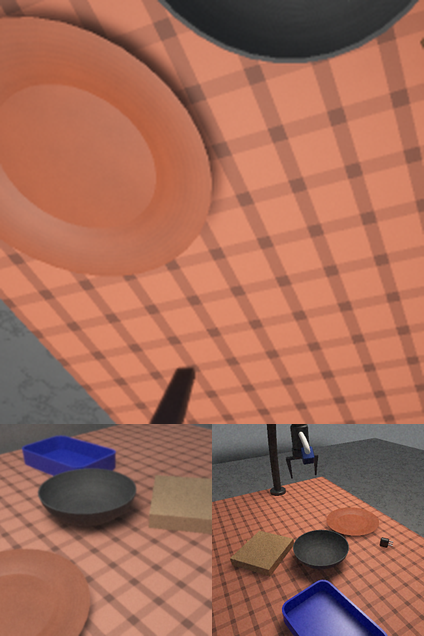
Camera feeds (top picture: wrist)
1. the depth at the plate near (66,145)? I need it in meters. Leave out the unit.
0.425
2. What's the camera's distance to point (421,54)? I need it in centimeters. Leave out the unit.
31.8
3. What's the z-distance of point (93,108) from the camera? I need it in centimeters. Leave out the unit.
40.0
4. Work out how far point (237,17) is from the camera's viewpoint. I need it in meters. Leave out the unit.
0.307
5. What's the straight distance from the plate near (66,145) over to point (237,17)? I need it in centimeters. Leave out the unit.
19.0
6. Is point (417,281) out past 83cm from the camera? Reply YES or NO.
NO.
